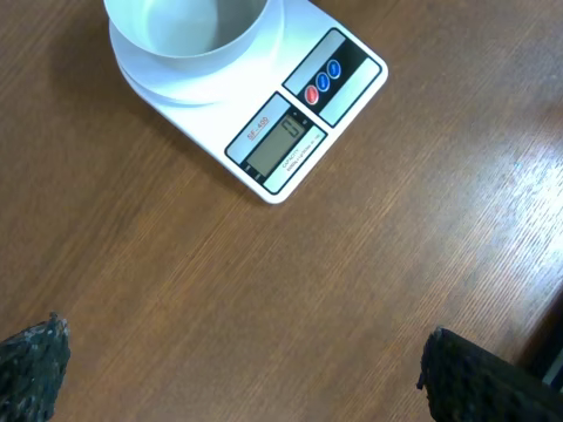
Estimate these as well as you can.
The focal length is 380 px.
- In this picture, how far from the camera is the scale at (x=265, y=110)?
- Approx. 30.9 centimeters.
- Gripper needs to face the scale. What's the shift across and up/down?
- 1.2 centimeters right, 1.0 centimeters up.
